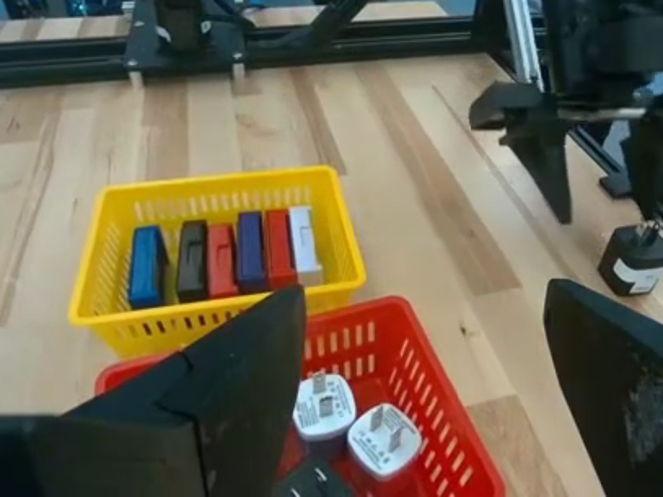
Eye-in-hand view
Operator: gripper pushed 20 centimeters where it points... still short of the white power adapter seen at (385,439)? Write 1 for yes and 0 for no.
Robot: 0
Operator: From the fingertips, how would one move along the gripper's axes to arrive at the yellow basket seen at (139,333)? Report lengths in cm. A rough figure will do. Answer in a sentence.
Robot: Shift 14 centimeters left, 10 centimeters down and 14 centimeters forward.
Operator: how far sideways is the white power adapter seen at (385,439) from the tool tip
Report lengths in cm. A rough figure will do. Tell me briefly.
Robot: Should be 1 centimeter left.
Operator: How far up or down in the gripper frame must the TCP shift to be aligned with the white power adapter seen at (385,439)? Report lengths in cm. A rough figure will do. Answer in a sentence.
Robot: Moving 13 centimeters down aligns it.
